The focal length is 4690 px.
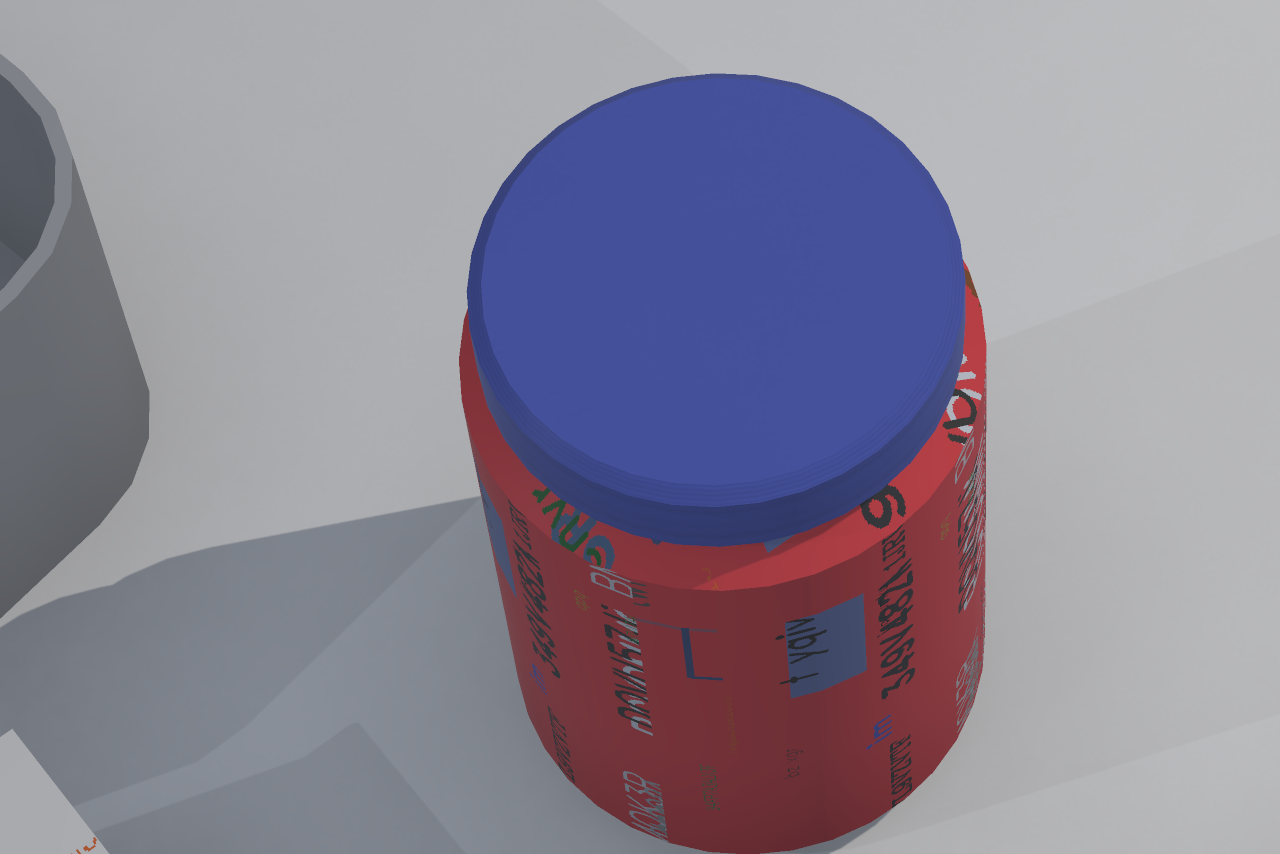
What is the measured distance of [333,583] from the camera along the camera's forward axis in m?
0.701

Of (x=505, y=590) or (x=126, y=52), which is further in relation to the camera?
(x=126, y=52)

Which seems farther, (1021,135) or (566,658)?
(1021,135)

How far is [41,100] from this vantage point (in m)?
0.661

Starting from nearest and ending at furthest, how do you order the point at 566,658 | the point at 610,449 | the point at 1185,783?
1. the point at 610,449
2. the point at 566,658
3. the point at 1185,783

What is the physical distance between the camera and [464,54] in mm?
744

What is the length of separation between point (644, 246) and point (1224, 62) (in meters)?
0.170

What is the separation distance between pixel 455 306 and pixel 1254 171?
0.411 feet

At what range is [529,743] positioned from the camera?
0.687 metres

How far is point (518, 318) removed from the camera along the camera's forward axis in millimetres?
591

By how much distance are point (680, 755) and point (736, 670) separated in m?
0.031

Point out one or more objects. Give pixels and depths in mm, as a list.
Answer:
- jar [732, 458]: 580 mm

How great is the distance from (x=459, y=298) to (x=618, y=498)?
14.5 cm

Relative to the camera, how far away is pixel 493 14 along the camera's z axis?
0.747m

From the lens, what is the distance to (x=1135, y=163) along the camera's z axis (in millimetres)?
727

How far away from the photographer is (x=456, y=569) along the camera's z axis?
27.60 inches

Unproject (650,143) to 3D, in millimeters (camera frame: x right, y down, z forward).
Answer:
(1, -36, 602)

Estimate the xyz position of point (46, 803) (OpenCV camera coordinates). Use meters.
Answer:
(-0.082, 0.052, 0.648)
